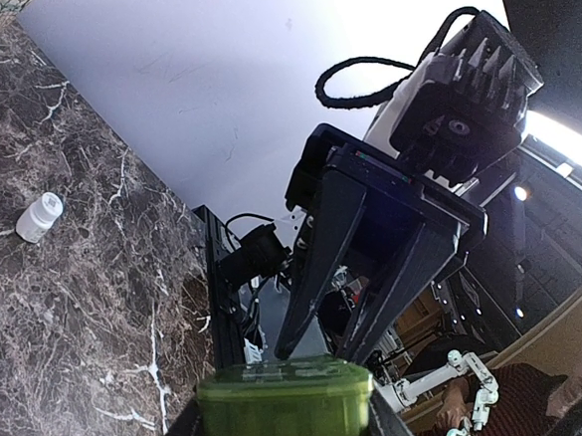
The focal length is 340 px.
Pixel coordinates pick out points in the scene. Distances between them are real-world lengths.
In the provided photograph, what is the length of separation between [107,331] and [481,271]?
18.553ft

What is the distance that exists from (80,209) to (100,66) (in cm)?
34.7

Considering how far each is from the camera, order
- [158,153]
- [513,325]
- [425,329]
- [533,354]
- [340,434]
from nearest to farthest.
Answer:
[340,434]
[158,153]
[533,354]
[513,325]
[425,329]

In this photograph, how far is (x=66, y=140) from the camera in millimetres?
408

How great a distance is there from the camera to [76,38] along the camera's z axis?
1.612 feet

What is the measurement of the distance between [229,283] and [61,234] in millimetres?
347

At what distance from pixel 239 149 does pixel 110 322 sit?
50.2 centimetres

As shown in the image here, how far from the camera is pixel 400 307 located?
5.31 inches

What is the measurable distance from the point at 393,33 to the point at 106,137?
0.63m

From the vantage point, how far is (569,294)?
3.09m

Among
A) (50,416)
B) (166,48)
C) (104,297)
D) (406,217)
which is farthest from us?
(166,48)

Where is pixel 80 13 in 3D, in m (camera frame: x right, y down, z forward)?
(-0.388, -0.380, 0.469)

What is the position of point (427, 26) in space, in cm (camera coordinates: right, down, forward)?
(31.9, -44.0, 66.3)

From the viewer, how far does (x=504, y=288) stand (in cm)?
440.0

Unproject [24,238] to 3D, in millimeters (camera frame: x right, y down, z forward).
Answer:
(-254, 20, 256)

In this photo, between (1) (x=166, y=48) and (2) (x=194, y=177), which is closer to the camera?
(1) (x=166, y=48)

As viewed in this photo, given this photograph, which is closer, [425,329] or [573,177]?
[573,177]

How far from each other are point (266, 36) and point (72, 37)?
38.2cm

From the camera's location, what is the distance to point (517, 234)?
3.74m

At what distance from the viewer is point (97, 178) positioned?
17.22 inches

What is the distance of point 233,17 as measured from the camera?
569 mm

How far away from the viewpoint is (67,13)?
1.502 ft

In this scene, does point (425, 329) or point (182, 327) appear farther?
point (425, 329)
